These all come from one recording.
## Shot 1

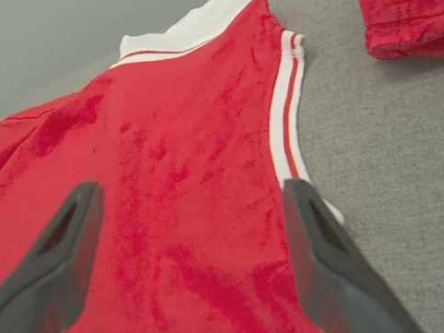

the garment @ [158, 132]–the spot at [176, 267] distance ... 10.9 cm
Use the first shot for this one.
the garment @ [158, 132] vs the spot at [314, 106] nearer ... The spot at [314, 106]
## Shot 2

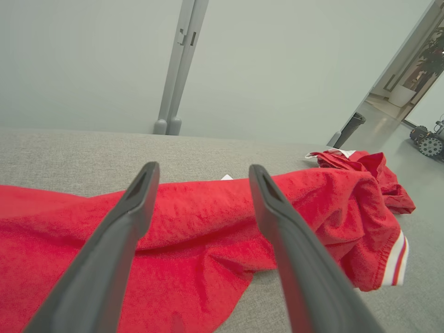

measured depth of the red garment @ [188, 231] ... 18.4 cm
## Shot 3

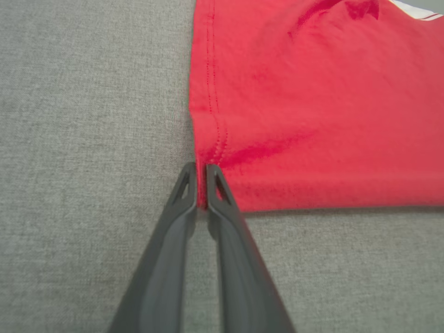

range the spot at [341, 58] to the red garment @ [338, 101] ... 5.4 cm
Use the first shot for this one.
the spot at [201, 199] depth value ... 24.0 cm
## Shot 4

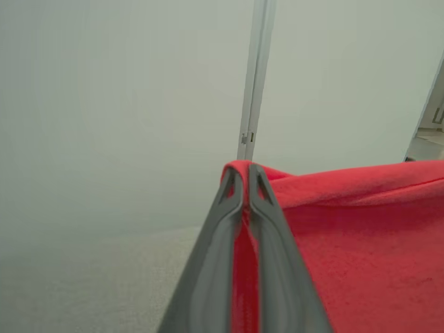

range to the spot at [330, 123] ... 84.1 cm
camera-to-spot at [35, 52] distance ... 48.0 cm
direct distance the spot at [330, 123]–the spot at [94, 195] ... 83.2 cm
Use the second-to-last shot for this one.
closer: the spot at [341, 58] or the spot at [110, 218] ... The spot at [110, 218]
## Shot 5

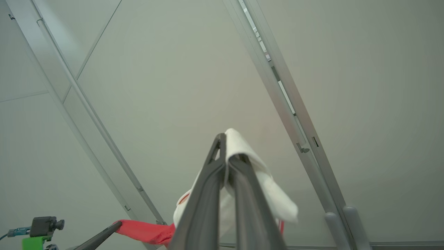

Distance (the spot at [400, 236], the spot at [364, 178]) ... 21.0 cm
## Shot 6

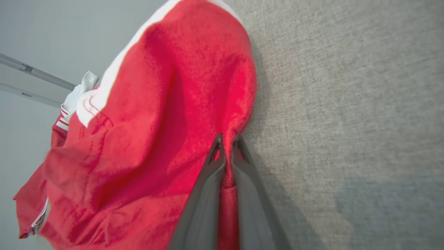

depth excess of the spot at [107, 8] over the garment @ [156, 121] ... 42.2 cm
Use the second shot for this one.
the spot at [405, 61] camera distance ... 377.6 cm
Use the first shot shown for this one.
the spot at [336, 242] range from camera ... 8.6 cm
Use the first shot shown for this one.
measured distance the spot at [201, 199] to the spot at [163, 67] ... 14.6 cm
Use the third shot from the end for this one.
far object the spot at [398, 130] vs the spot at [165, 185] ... The spot at [398, 130]
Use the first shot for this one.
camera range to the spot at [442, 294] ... 16.7 cm
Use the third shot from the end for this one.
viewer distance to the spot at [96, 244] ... 41.7 cm
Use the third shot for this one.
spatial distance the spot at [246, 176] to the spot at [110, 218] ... 7.2 cm
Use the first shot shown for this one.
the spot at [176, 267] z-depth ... 21.8 cm
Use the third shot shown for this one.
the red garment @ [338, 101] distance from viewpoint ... 17.9 cm
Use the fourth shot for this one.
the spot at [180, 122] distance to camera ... 64.3 cm
